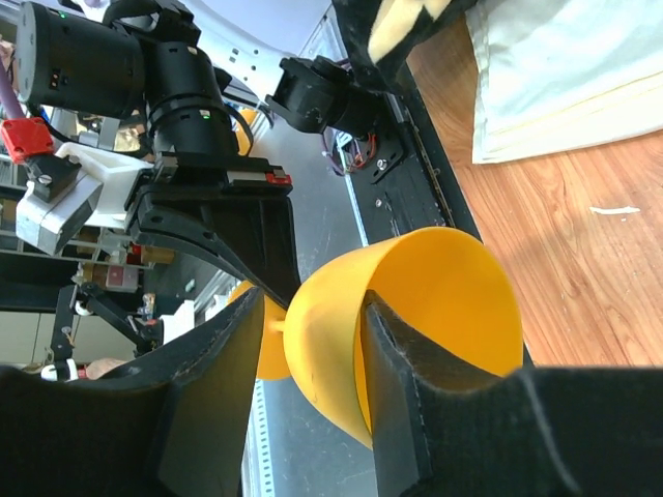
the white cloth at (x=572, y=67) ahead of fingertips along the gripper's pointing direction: 24.8 cm
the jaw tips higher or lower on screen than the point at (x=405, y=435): higher
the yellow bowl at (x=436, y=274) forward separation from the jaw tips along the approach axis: 3.2 cm
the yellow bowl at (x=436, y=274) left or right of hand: right
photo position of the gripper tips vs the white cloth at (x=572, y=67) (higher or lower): lower
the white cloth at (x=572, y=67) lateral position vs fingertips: right by 21.0 cm
